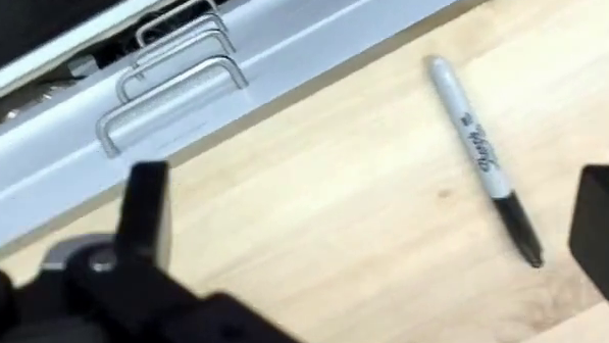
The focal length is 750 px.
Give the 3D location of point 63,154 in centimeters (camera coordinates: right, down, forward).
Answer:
(-18.5, -1.3, 56.0)

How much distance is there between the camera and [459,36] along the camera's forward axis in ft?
1.32

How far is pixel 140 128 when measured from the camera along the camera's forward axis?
20.04 inches

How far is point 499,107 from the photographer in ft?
1.37

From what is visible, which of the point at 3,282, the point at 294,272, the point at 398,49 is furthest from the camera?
the point at 294,272

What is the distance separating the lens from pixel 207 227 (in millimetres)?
412

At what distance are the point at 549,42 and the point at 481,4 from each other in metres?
0.04

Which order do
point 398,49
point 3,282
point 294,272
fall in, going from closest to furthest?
point 3,282 < point 398,49 < point 294,272

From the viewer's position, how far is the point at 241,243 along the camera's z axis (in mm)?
418

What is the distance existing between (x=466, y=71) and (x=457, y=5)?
3.9 cm

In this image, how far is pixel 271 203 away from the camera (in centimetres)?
41.4

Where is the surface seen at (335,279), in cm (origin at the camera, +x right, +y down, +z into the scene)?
(1.6, 6.0, 43.3)

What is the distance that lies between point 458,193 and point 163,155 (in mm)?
166

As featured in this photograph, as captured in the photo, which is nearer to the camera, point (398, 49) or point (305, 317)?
point (398, 49)

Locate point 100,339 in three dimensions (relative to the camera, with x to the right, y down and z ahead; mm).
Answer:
(-30, 24, 108)

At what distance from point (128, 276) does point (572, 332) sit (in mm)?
408

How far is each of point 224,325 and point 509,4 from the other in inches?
13.61

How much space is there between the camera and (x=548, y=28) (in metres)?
0.41

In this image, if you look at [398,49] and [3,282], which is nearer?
[3,282]

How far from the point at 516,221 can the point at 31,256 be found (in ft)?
0.88

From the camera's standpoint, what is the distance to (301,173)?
41.2 cm

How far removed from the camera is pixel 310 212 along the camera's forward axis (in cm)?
41.9
